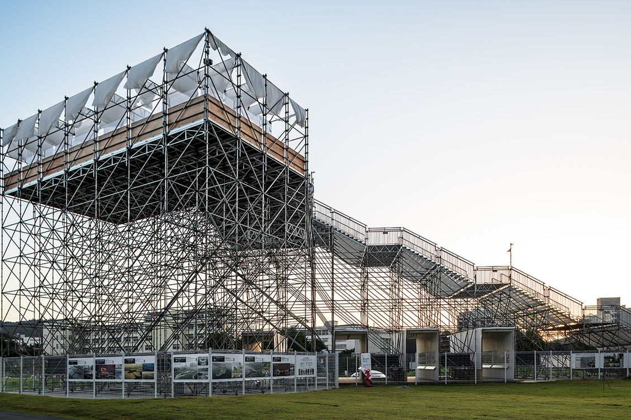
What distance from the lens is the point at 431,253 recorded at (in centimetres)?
3237

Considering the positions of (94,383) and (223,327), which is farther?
(223,327)

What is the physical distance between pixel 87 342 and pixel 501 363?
18910 millimetres

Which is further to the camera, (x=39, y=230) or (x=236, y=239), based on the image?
(x=39, y=230)

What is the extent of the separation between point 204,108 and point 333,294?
1369 cm

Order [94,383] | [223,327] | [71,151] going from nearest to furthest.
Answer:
[94,383] < [223,327] < [71,151]

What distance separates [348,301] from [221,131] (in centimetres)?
1343

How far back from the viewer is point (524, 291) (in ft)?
103

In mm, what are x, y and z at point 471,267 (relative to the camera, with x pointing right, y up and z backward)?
(7968, -2946, -31967)

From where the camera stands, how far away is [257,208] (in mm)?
30676

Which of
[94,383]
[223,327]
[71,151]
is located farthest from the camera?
[71,151]

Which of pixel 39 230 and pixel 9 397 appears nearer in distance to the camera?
pixel 9 397

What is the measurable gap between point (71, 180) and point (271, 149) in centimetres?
974

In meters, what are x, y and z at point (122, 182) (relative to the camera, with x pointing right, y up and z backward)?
(-9.30, 1.32, -30.02)

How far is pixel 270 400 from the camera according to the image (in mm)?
18002

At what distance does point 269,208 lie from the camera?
94.5 ft

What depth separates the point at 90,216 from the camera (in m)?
33.4

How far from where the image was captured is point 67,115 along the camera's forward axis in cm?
2868

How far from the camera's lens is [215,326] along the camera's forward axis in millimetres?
23994

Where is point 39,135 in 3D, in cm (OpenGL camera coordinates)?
(-1335, 361, -3016)

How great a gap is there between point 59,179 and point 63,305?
237 inches

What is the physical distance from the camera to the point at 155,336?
2569cm

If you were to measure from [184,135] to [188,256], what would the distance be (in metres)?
4.66
